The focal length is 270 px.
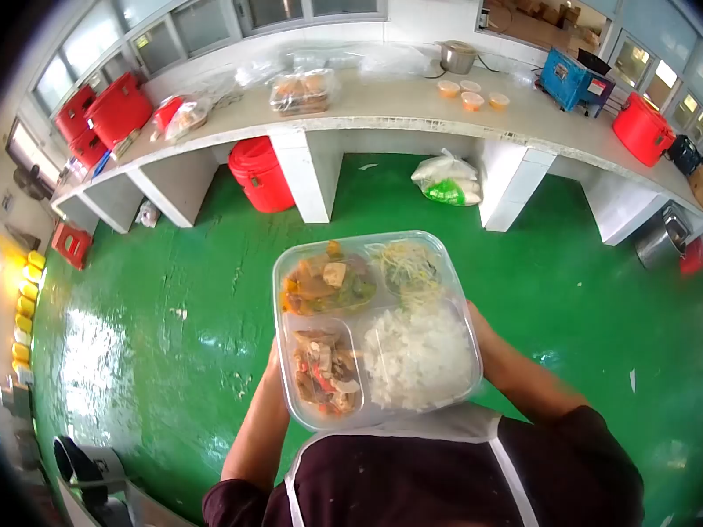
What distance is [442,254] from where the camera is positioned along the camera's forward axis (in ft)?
1.149

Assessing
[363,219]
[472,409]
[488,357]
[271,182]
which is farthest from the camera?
[363,219]

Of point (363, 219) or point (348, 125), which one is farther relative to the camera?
point (363, 219)

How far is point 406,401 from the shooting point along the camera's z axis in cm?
26.6

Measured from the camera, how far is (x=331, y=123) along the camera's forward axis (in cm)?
98.0

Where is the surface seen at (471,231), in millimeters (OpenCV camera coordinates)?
(772, -212, 1615)

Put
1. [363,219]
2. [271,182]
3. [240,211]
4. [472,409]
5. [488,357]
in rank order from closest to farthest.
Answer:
[472,409], [488,357], [271,182], [363,219], [240,211]

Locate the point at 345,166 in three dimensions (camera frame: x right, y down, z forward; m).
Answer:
(-0.057, -0.721, 1.918)

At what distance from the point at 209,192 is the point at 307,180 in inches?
48.77

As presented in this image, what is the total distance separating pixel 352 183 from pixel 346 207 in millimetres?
223

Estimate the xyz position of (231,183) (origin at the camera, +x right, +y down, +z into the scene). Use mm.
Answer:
(-999, -661, 2003)

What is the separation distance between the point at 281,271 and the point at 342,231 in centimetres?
128.2

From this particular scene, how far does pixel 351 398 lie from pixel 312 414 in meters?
0.055

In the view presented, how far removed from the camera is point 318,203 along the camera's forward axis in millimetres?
1437

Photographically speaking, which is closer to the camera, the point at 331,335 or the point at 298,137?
the point at 331,335

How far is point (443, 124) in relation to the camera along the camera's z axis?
0.914 meters

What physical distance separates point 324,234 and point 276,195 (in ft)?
1.210

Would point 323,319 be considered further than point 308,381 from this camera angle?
Yes

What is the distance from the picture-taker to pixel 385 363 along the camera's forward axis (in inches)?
11.02

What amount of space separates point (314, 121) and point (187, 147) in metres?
0.647

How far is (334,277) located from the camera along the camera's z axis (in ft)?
1.100

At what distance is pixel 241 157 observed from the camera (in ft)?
4.675

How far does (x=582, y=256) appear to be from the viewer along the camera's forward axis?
1.539 metres
